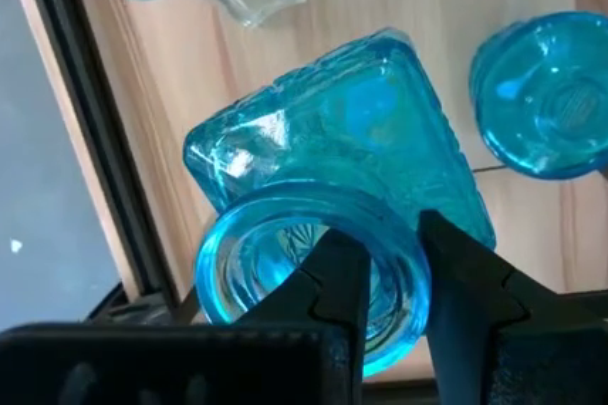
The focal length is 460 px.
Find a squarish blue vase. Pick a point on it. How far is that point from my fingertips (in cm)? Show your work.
Where the fingertips would meet: at (397, 233), depth ≈ 11.0 cm
Squarish blue vase: at (328, 154), depth ≈ 11.0 cm
Ahead = object depth - fingertip depth = 11.0 - 11.0 = 0.0 cm
Right of the fingertips ≈ -1.6 cm
Down from the fingertips ≈ -1.9 cm
Straight-line distance = √(ahead² + right² + down²) = √(0.0² + (-1.6)² + (-1.9)²) = 2.5 cm
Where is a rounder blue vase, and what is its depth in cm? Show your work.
Pixel: (558, 73)
Edge pixels: (543, 16), (583, 174)
Size in the image = √((583 - 543)² + (174 - 16)²) = 163 px
Physical size ≈ 6.5 cm
Distance = focal length · physical size / size in the image = 460 · 6.5 / 163 = 18.3 cm
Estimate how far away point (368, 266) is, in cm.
8.1
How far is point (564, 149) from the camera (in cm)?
18.0
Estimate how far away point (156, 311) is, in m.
0.35
